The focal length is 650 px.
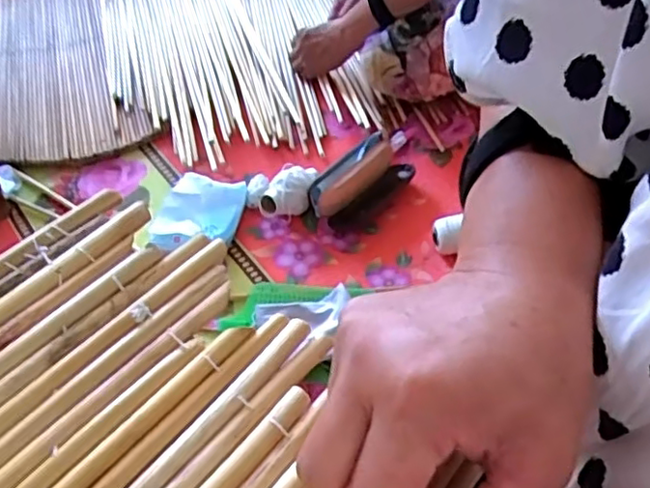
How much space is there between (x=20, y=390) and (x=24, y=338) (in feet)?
0.074

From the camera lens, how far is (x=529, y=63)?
0.268m

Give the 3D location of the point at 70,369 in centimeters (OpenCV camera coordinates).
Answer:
(-10.1, 5.0, 25.1)

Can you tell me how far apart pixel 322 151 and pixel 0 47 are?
634mm

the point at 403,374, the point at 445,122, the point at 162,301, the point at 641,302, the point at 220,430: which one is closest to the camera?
the point at 403,374

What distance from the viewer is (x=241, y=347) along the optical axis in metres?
0.270

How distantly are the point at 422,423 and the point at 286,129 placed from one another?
2.854 feet

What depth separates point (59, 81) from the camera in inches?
43.44

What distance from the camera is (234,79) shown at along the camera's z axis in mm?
1026

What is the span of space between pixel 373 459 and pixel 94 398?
0.113 m

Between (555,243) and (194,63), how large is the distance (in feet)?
2.968

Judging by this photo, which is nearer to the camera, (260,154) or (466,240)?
(466,240)

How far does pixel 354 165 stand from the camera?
36.13 inches

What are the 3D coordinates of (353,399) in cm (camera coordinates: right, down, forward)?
(1.0, 5.2, 21.5)

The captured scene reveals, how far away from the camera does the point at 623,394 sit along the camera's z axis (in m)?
0.236

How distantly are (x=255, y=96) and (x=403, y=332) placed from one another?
87.1 cm

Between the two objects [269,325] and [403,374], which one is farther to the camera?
[269,325]

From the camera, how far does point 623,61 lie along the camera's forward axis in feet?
0.761

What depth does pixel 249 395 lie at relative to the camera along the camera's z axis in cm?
25.8

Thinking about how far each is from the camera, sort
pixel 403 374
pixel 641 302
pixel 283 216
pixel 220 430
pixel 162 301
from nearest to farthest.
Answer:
pixel 403 374
pixel 641 302
pixel 220 430
pixel 162 301
pixel 283 216

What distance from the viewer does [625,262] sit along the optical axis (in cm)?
22.9

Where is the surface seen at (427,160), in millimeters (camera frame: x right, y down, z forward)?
(154, -125, 993)

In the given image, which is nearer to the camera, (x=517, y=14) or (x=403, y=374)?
(x=403, y=374)
